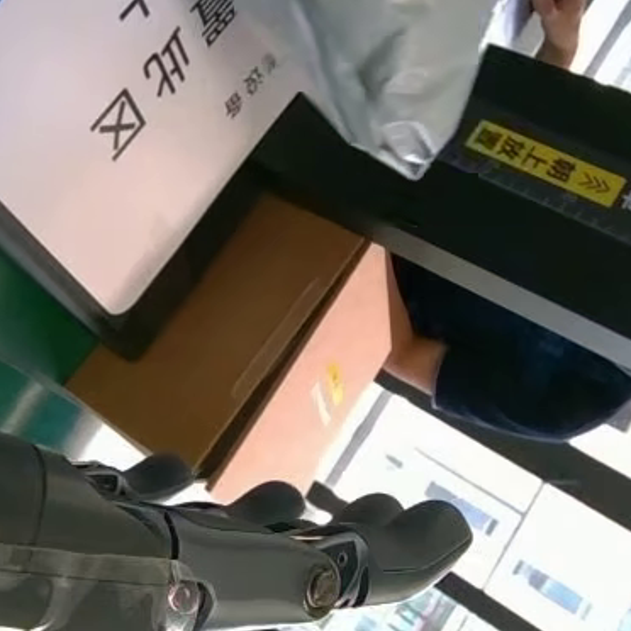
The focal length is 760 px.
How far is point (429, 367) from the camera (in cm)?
111.5
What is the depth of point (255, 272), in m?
0.478
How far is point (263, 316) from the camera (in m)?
0.467
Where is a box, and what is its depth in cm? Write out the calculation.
Pixel: (182, 397)
Edge pixels: (132, 439), (312, 214)
Size in pixels = sqrt((312 - 132)**2 + (439 - 214)**2) = 288 px
Real size ~ 17.9 cm
Distance = focal length * real size / size in pixels = 760 * 17.9 / 288 = 47.2 cm
